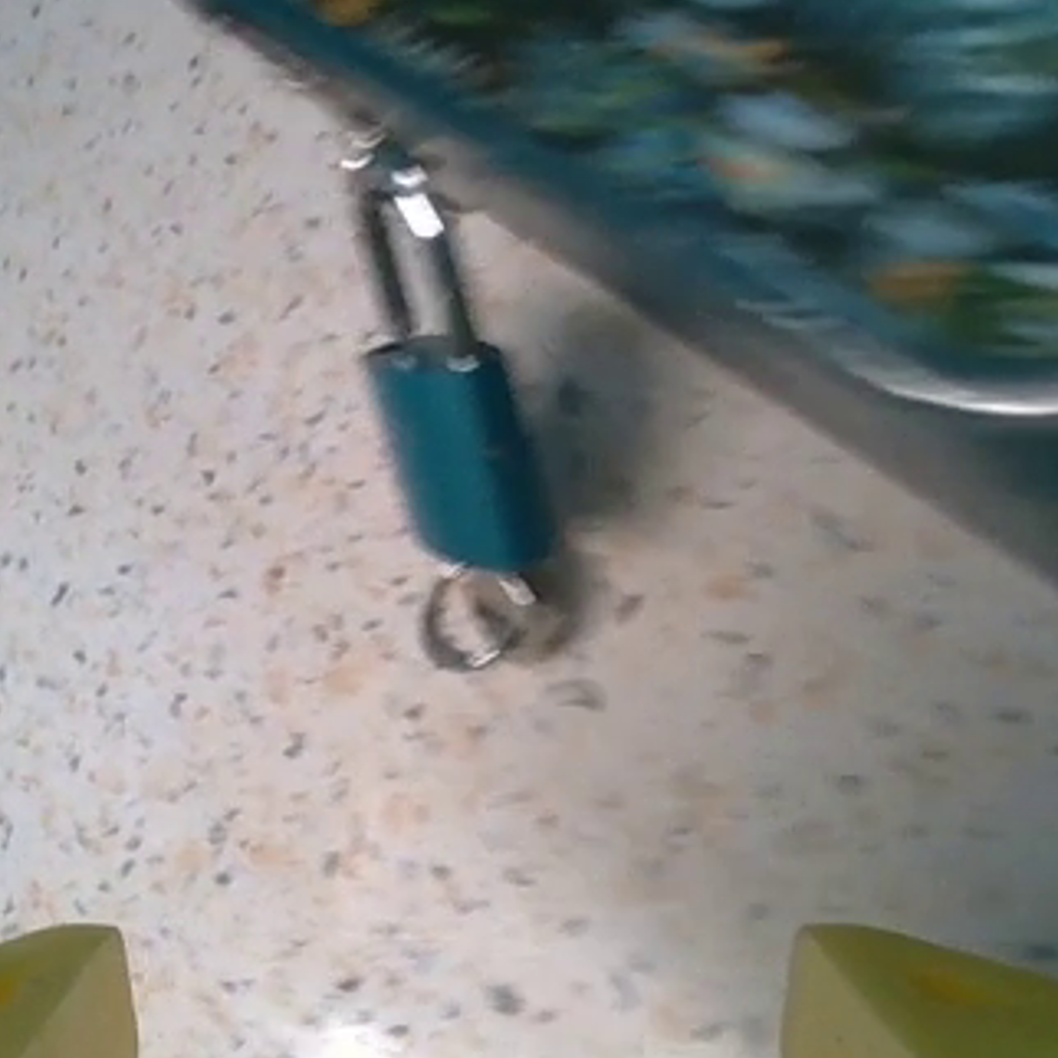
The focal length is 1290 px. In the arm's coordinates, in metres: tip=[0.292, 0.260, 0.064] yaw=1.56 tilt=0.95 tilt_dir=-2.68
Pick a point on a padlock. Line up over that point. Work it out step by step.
Padlock: at (481, 514)
Where the gripper would land: (737, 982)
Offset right in the image ≈ -0.018 m
Offset up in the image ≈ 0.050 m
Image right, in the arm's axes = (cos(yaw), sin(yaw)) = (cos(1.56), sin(1.56)) = (0.011, 1.000)
Image up, in the arm's axes = (-sin(yaw), cos(yaw)) = (-1.000, 0.011)
Move = offset right × image right + offset up × image up = -0.018 × (0.011, 1.000) + 0.050 × (-1.000, 0.011) = (-0.050, -0.017) m
Target = tip + move = (0.292, 0.260) + (-0.050, -0.017) = (0.242, 0.243) m
Distance to move = √((-0.050)² + (-0.017)²) = 0.053 m
Lined up before the move (within 0.02 m)? 0.053 ≥ 0.02, so no
